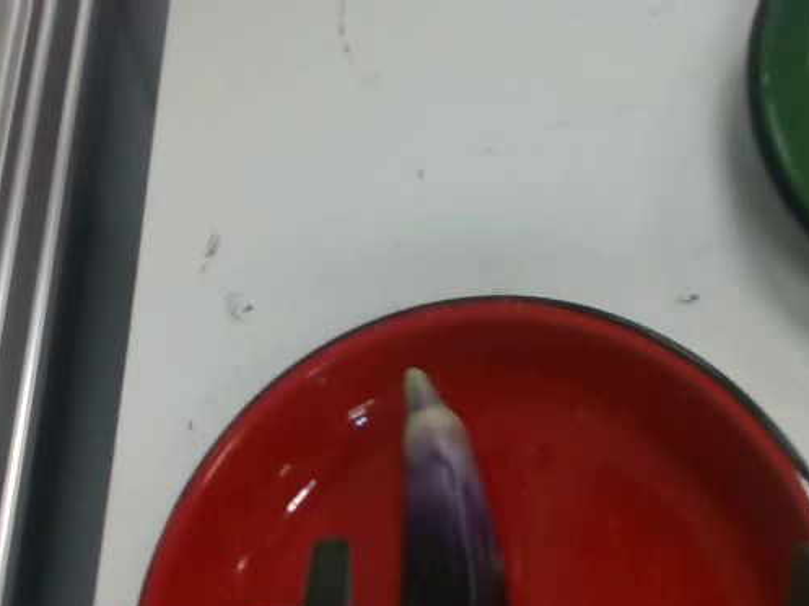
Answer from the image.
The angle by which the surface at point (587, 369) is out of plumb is 32°.
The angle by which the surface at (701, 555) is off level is 10°.
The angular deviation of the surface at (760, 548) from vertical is 38°.
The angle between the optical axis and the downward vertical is 34°.
